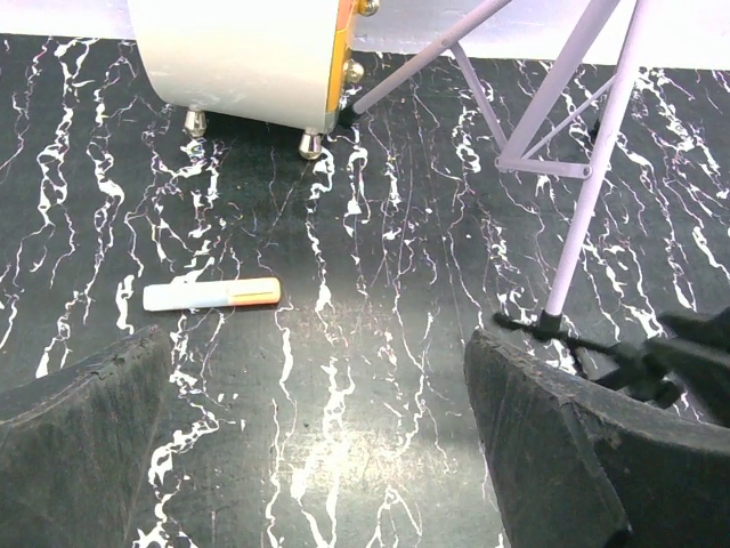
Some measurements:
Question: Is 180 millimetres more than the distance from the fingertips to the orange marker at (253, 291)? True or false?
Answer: False

